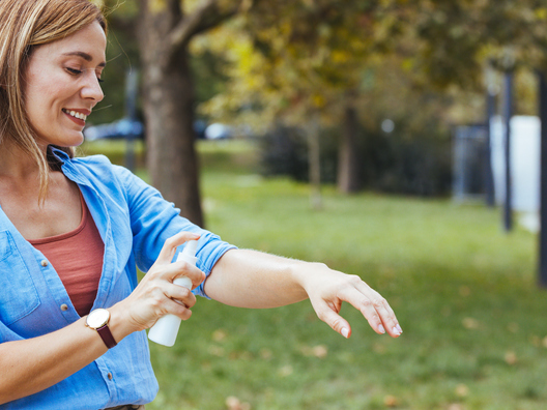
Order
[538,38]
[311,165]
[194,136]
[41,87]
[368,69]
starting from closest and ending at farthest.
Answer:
[41,87]
[538,38]
[194,136]
[368,69]
[311,165]

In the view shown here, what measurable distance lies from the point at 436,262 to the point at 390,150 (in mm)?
13647

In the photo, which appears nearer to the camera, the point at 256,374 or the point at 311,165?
the point at 256,374

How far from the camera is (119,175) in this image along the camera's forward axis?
6.22 ft

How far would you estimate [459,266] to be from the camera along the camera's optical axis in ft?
32.3

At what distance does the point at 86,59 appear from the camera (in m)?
1.58

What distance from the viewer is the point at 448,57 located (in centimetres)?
707

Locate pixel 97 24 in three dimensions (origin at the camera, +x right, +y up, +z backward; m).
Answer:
(-0.41, 0.42, -1.60)

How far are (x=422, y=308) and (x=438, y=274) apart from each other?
2.04 metres

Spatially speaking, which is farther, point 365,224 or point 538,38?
point 365,224

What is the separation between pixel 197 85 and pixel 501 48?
24.3m

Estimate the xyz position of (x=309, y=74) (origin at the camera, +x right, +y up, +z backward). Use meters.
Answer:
(0.48, 1.77, -9.33)

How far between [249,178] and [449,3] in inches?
825

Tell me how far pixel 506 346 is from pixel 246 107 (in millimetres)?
22157

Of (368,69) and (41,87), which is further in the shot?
(368,69)

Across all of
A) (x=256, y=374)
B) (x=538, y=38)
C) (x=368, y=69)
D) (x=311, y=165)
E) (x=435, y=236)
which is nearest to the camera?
(x=256, y=374)

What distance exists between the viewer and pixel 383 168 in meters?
23.8

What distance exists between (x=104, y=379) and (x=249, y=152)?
113 ft

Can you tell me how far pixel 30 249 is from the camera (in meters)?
1.50

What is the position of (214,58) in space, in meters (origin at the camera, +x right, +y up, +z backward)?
(-2.44, 6.12, -28.81)

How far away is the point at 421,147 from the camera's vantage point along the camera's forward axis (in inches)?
908

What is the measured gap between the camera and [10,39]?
149cm

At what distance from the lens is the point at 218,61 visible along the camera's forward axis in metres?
28.8
